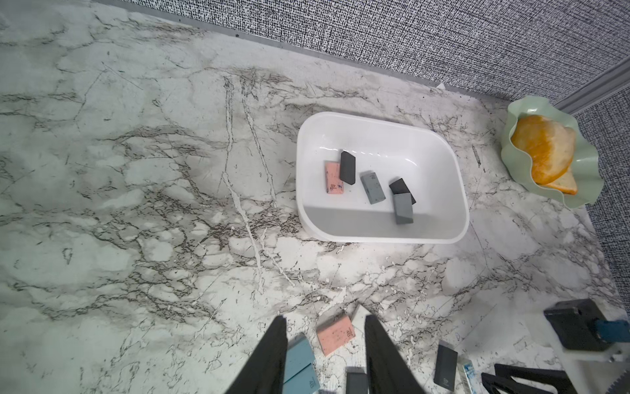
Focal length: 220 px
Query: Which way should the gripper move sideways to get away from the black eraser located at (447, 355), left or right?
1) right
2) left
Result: 2)
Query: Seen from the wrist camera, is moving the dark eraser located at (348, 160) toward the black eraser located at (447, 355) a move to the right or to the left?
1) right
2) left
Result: 1)
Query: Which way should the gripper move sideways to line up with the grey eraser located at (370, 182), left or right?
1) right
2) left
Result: 1)
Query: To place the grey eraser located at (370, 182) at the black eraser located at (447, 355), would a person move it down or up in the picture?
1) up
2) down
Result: 2)
